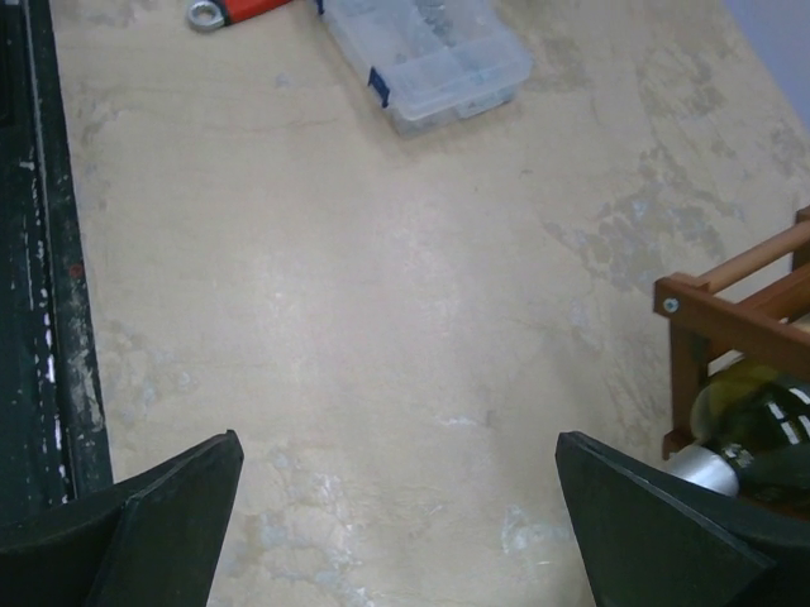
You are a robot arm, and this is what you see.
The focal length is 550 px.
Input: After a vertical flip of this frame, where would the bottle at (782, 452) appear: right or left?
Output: right
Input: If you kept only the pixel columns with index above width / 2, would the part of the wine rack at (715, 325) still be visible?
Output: yes
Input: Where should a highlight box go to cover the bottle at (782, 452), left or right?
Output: right
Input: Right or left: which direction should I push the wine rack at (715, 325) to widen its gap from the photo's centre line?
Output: right
